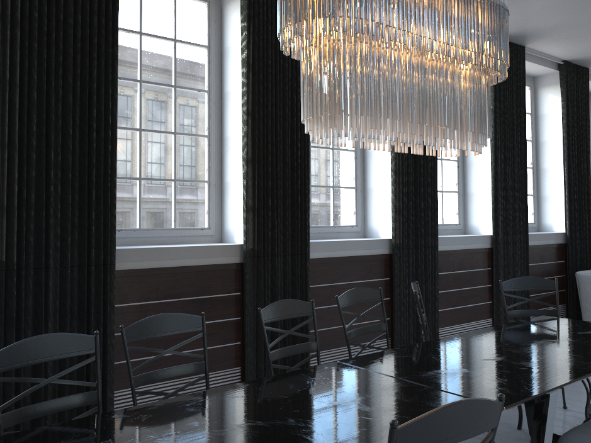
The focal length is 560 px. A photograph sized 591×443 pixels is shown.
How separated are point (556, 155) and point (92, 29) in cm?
576

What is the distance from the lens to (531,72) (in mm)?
6884

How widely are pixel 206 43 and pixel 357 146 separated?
1.71 metres

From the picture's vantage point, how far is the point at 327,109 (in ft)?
6.76

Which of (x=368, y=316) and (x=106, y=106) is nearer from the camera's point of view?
(x=106, y=106)

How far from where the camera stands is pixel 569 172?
6.75 metres

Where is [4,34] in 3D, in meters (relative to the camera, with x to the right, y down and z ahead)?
(-1.59, -1.02, 2.98)

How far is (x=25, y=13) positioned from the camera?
9.96ft

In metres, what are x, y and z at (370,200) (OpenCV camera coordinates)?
(0.69, -0.20, 5.16)

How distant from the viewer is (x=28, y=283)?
3.06m

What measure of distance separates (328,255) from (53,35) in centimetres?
253

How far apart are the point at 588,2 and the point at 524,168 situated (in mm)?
1871

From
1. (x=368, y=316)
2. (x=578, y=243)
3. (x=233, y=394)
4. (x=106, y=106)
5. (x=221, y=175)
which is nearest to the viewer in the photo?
(x=233, y=394)

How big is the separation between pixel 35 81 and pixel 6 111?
0.76ft

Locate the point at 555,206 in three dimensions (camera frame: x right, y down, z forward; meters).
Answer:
(3.22, -0.19, 6.93)

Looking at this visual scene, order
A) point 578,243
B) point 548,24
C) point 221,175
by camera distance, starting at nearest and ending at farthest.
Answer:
point 221,175
point 548,24
point 578,243

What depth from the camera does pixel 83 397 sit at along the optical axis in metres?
2.17

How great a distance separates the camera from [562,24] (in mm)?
5482

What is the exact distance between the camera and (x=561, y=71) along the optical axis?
22.1 ft

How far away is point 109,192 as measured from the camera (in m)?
3.32

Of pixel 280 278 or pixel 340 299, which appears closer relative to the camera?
pixel 340 299

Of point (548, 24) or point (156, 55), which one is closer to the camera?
point (156, 55)

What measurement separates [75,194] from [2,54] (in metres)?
0.85
